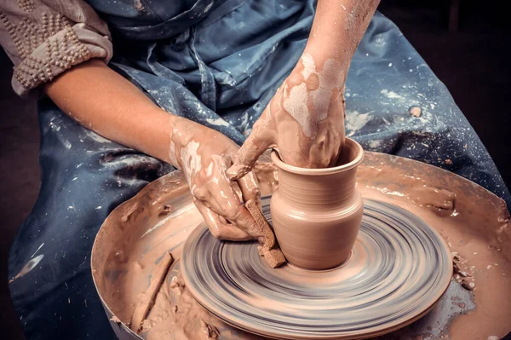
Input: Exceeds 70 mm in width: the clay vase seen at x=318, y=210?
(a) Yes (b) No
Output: (a) Yes
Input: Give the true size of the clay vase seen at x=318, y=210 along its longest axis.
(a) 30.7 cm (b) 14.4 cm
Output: (b) 14.4 cm
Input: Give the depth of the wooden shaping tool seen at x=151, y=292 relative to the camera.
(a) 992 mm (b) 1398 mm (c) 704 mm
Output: (a) 992 mm
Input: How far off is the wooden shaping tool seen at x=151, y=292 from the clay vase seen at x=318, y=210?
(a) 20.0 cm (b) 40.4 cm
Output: (a) 20.0 cm
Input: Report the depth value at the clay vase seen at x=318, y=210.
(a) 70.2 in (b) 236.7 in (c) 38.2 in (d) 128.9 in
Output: (c) 38.2 in
